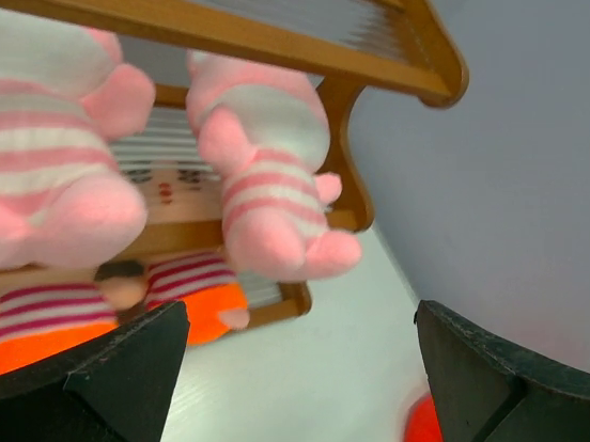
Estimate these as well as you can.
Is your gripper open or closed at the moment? Open
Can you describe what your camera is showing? A brown shelf holds pink-and-white striped plush toys, with striped and orange items on the level below, next to a pale wall and between two dark gripper fingers.
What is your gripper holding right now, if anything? Nothing
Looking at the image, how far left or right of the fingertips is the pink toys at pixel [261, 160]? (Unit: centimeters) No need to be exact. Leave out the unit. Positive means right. -3
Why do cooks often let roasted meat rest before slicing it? Resting helps the meat keep more of its juices when it is cut.
